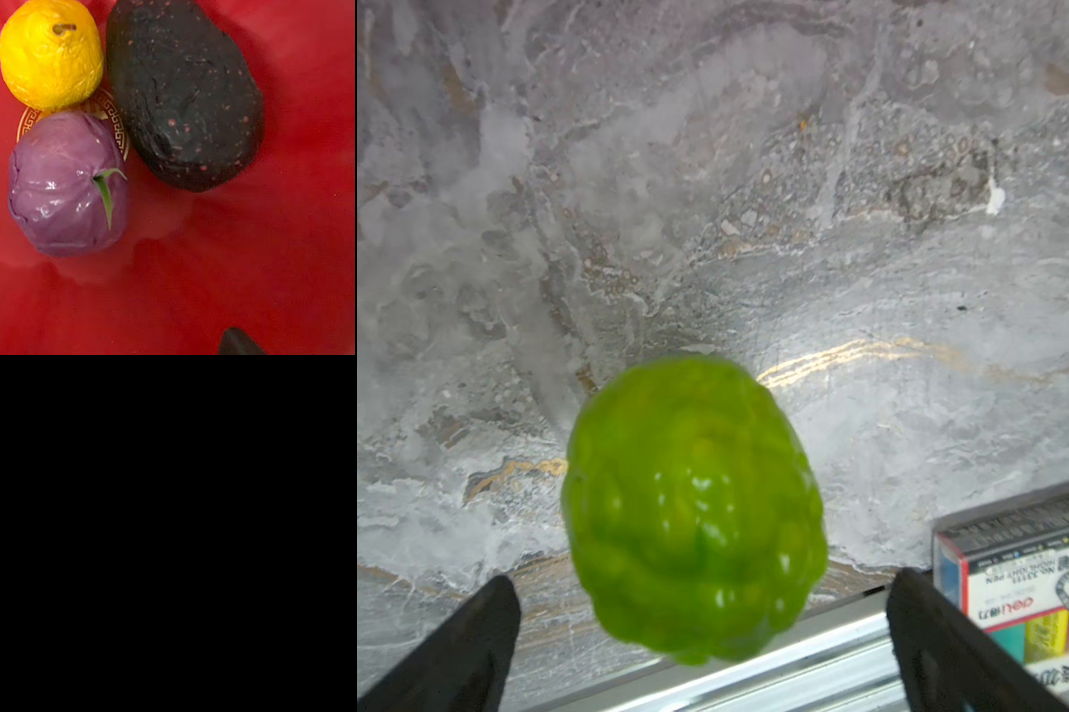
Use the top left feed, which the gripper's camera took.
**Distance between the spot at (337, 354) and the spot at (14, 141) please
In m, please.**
Approx. 0.155 m.

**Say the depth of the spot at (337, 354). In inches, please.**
Approx. 5.6 in.

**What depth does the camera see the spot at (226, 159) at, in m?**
Approx. 0.148 m.

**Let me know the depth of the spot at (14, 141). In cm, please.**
Approx. 18.4 cm.

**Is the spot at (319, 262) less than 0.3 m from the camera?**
Yes.

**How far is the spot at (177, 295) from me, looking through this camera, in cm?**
Approx. 16.9 cm.

